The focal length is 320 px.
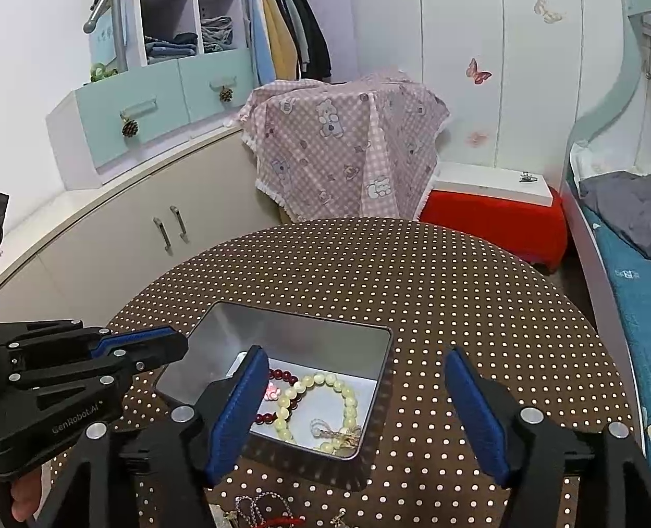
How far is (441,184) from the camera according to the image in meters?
1.33

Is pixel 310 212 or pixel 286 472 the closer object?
pixel 286 472

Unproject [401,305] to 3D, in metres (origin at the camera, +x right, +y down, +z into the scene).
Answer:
(0.074, 0.041, 0.309)

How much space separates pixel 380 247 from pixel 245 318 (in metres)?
0.21

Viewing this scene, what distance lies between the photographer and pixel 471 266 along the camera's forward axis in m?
0.34

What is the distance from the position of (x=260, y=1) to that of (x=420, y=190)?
1055 mm

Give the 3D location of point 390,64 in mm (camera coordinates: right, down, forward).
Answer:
(301, -997, 1358)

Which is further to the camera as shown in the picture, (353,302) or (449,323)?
(353,302)

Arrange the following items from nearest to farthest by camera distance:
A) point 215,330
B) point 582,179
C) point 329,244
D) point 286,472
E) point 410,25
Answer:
point 286,472 → point 215,330 → point 329,244 → point 582,179 → point 410,25

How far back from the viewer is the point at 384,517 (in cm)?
15.3

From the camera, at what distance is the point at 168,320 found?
0.34 meters

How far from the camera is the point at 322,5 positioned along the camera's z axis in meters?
1.21

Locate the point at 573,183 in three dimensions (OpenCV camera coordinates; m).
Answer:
(1.109, -0.379, 1.107)

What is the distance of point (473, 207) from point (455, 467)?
1271 millimetres

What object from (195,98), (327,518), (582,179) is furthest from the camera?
(582,179)

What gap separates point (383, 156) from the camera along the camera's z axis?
2.994 ft

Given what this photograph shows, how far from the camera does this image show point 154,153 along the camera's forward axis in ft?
2.79

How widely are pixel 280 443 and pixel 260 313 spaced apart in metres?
0.11

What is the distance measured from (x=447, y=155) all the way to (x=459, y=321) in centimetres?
146.1

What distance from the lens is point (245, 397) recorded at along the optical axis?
9.1cm

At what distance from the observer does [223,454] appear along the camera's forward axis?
67 mm

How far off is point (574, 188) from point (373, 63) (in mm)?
1138

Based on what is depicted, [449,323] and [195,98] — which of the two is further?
[195,98]
